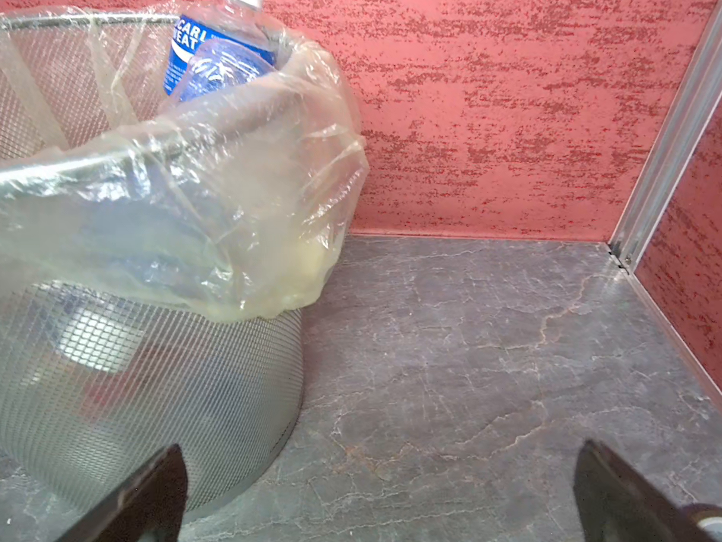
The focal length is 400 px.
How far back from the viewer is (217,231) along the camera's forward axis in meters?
0.154

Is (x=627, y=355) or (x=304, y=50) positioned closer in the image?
(x=304, y=50)

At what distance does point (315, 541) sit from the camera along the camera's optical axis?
1.016 ft

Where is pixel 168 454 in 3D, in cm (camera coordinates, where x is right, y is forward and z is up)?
(-4.3, 9.5, -3.8)

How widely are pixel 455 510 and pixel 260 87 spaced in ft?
1.035

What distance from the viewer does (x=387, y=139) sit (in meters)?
0.514

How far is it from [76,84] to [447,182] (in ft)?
1.382

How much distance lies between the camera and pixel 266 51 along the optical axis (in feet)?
0.850

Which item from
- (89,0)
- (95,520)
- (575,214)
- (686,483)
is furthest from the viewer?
(575,214)

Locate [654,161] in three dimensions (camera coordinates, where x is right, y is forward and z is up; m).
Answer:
(0.395, 0.515, 0.139)

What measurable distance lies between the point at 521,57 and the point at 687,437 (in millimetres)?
401

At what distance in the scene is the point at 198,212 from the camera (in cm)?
14.8

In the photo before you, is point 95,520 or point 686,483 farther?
point 686,483

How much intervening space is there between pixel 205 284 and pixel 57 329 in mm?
71

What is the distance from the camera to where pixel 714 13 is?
412 mm

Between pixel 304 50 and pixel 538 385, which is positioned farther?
pixel 538 385

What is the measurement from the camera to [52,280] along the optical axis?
14.1 cm

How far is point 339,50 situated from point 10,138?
31.4 centimetres

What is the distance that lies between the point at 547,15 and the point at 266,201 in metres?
0.429

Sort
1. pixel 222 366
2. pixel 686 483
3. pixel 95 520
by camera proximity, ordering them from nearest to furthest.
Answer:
pixel 95 520 → pixel 222 366 → pixel 686 483

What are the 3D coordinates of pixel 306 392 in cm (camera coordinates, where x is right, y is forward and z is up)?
(-5.2, 39.7, -10.7)

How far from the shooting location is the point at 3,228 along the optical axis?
4.94 inches

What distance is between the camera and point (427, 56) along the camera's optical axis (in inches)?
17.71
